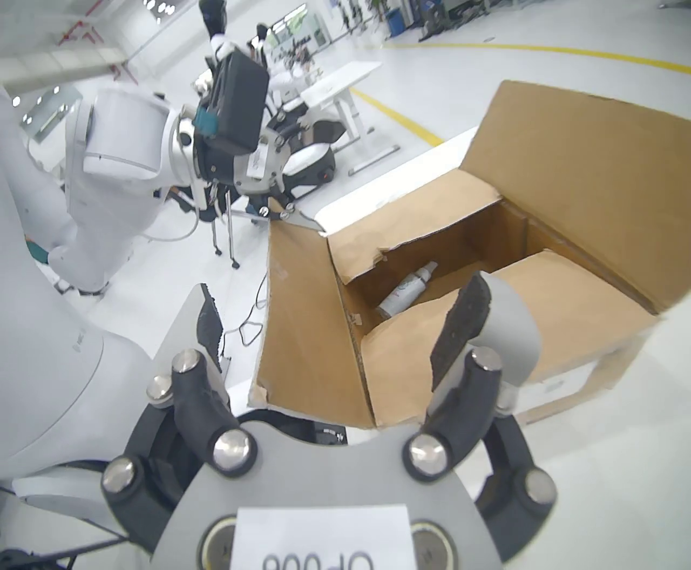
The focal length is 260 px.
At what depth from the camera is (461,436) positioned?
61 millimetres

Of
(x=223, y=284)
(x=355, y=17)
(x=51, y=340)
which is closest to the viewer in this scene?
(x=51, y=340)

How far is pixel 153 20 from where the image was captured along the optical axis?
5147 mm

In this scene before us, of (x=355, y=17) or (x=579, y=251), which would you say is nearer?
(x=579, y=251)

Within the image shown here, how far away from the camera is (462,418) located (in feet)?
0.211

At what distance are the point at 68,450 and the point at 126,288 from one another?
142.34 inches

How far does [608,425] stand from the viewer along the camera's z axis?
0.824ft

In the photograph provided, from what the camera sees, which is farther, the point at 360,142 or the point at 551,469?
the point at 360,142

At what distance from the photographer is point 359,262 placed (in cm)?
35.8

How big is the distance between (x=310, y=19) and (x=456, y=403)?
7771 millimetres

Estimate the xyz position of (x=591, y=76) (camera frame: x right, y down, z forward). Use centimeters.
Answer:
(175.5, -136.8, 155.4)

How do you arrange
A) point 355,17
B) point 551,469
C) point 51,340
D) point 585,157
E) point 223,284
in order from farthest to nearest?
point 355,17 → point 223,284 → point 51,340 → point 551,469 → point 585,157

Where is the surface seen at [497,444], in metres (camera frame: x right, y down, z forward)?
(0.049, 0.051, 0.075)

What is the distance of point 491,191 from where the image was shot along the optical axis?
1.063 ft

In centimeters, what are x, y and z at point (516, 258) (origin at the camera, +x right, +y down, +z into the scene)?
(24.5, -2.4, 34.3)

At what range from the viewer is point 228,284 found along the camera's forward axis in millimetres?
2044

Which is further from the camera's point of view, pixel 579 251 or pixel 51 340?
pixel 51 340

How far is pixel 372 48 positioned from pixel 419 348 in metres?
7.213

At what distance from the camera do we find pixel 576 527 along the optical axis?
216 millimetres

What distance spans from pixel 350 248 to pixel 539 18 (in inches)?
171.26

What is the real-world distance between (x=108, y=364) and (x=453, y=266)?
55.7cm

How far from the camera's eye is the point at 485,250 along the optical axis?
0.416m

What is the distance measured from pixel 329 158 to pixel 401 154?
2.002 ft
